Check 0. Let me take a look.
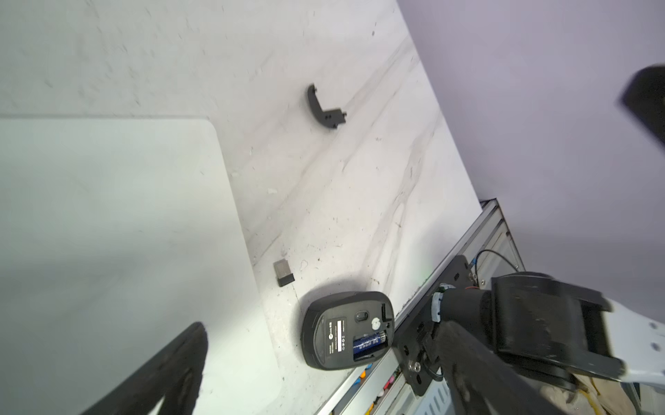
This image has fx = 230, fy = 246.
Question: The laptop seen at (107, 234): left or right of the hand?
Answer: Left

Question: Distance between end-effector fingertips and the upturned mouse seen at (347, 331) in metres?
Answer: ~0.126 m

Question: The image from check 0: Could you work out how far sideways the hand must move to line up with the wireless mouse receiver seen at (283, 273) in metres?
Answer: Left: 0.039 m

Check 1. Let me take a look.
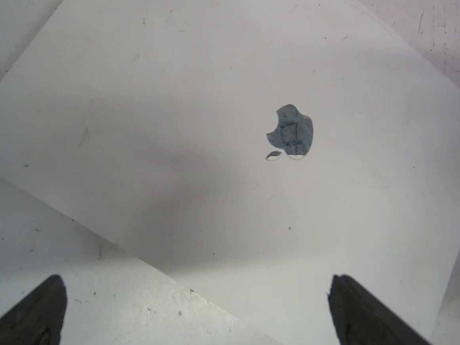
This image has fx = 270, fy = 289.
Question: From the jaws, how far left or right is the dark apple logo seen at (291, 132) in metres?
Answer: Right: 0.056 m

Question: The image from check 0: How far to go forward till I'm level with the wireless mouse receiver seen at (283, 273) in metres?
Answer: ~0.101 m

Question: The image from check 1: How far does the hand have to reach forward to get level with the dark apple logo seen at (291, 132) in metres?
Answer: ~0.091 m

